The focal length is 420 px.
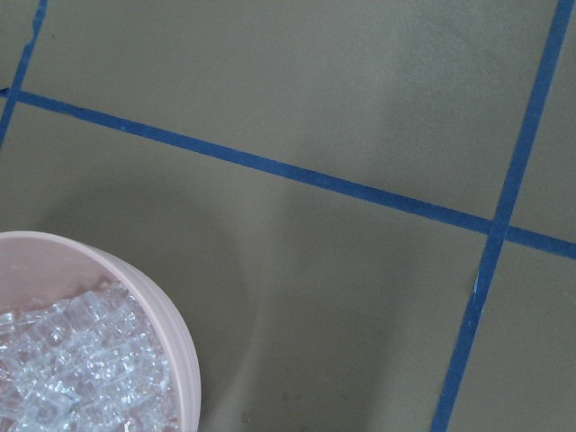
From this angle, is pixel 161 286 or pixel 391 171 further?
pixel 161 286

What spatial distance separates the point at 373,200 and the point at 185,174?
0.143 metres

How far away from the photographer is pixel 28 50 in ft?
1.183

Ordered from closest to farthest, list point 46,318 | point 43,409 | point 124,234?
point 43,409 → point 46,318 → point 124,234

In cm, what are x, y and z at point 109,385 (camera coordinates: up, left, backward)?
(-10.9, 11.4, -26.4)

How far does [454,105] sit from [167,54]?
22.3cm

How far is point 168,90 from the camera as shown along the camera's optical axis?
0.331m

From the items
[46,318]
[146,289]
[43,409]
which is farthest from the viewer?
[46,318]

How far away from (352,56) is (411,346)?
209 millimetres

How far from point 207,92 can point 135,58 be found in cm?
7.1

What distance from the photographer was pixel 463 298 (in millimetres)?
276

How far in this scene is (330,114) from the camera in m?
0.304

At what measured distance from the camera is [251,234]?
1.009 feet

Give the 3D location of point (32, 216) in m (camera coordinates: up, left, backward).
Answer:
(-0.001, 0.213, -0.346)

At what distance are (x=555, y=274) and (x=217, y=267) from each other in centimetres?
22.9

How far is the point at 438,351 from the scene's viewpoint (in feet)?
0.905

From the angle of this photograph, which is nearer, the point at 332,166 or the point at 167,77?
the point at 332,166

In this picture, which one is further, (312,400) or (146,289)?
(312,400)

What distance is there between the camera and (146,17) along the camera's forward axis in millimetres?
341

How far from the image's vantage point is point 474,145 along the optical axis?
28.3 cm

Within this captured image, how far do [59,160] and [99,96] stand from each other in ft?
0.205

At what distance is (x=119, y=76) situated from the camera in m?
0.341

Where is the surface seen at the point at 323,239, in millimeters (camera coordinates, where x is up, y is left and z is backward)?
(-18, -25, -297)
